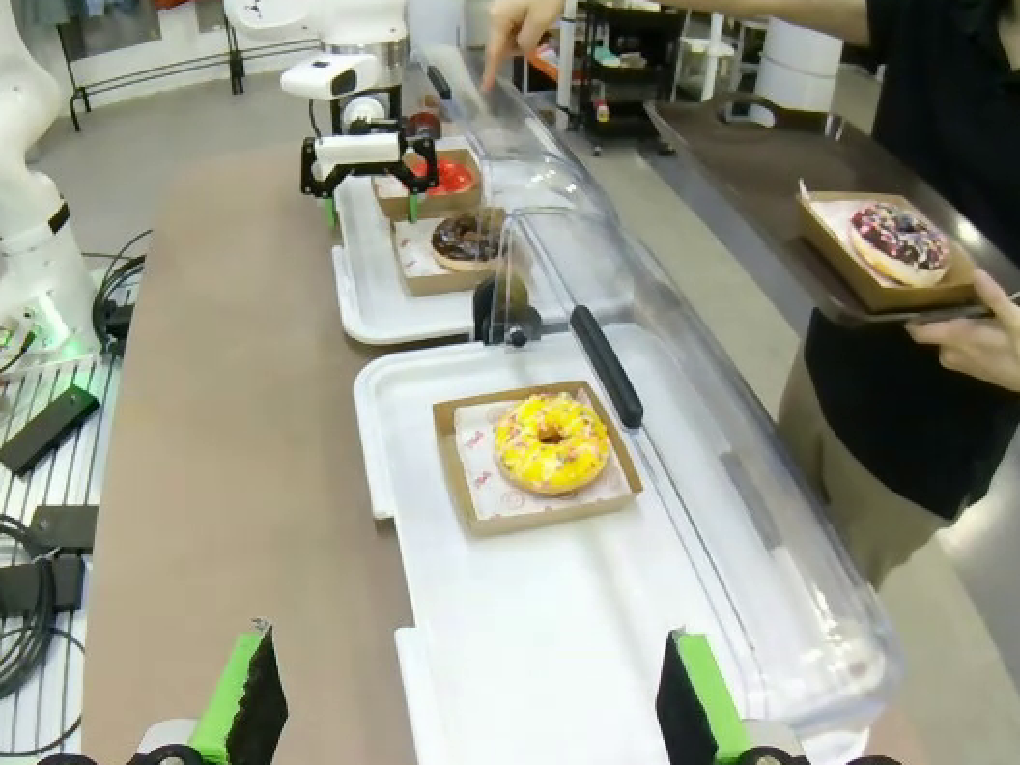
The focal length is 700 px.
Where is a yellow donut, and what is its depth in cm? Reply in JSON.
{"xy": [551, 441], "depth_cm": 57.1}
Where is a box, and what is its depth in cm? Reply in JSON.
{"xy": [568, 509], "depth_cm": 52.8}
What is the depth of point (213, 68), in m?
3.664
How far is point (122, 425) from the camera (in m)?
0.639
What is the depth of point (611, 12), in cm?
261.0
